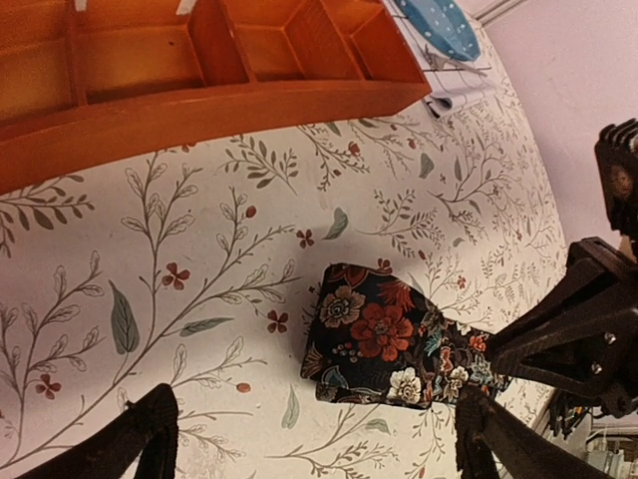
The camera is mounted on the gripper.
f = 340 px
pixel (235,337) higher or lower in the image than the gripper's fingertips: higher
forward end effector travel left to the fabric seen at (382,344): 2 inches
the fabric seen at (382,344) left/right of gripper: right
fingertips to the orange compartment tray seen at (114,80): 8 inches
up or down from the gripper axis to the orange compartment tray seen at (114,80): up
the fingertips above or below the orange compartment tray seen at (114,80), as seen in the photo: below
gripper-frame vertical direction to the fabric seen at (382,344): down
